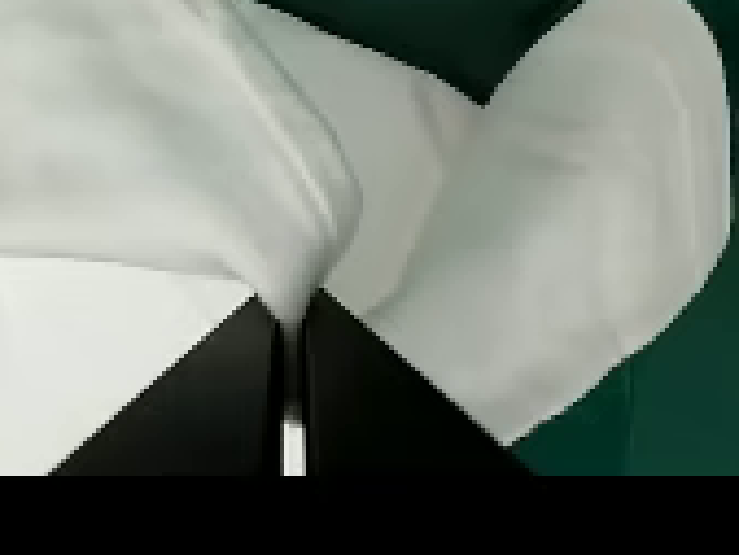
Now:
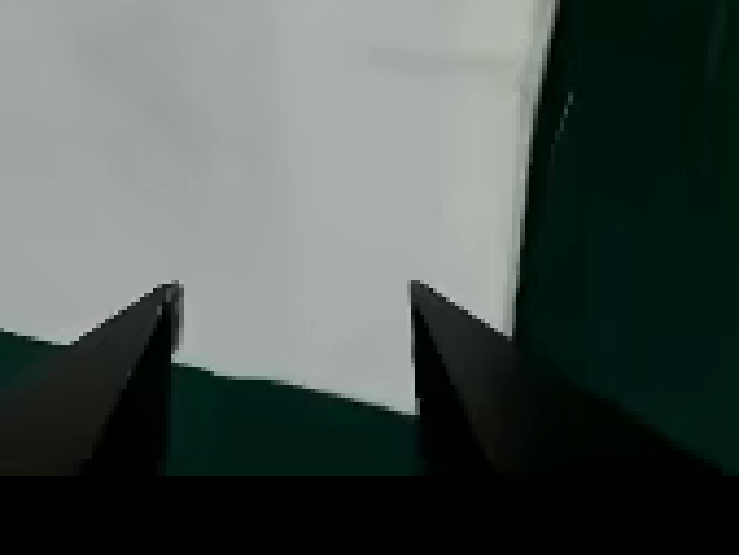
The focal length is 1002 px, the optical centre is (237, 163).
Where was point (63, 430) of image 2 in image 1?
on the gripper
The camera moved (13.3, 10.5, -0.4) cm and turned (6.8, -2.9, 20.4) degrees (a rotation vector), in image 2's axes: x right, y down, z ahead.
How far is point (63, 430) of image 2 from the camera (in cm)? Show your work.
Match in image 1: it moves with the camera, so can't triangulate
Depth ≈ 11.3 cm
